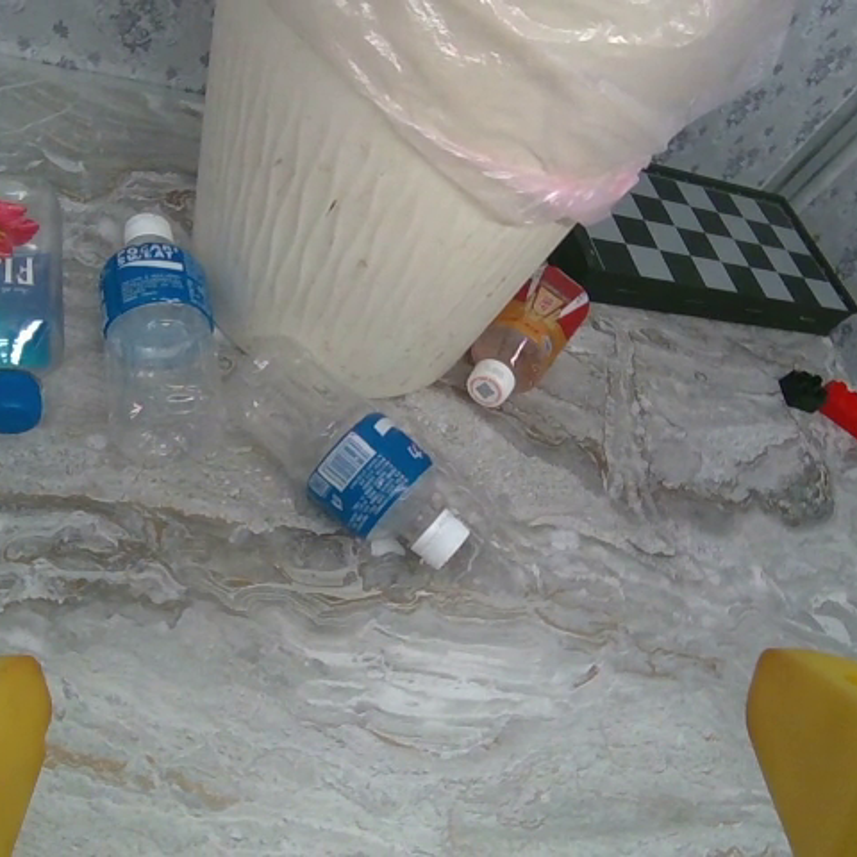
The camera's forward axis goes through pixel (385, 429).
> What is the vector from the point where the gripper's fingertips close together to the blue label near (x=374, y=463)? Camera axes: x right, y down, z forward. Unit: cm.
(-0.7, -1.7, 29.0)
